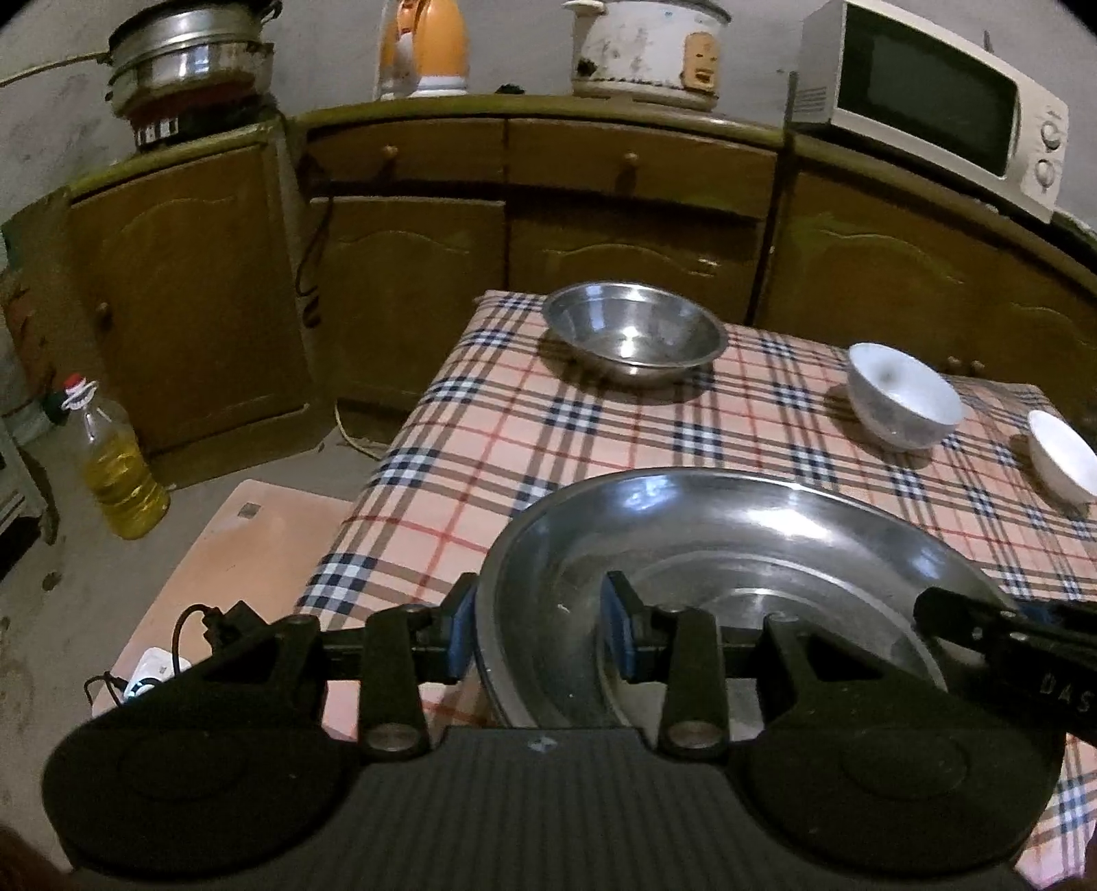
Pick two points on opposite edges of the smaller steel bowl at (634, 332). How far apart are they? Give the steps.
True size ≈ 16.3 cm
Edges: (541, 308), (715, 359)
Apparent size = sqrt((715 - 541)^2 + (359 - 308)^2) = 181 px
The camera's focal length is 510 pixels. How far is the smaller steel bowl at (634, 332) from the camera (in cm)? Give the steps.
Distance = focal length * true size / apparent size = 510 * 16.3 / 181 = 45.9 cm
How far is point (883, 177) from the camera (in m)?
0.511
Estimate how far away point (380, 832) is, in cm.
4.2
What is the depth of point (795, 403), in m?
0.453
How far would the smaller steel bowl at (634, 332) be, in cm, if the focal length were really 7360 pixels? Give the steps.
Distance = focal length * true size / apparent size = 7360 * 16.3 / 181 = 662.8 cm
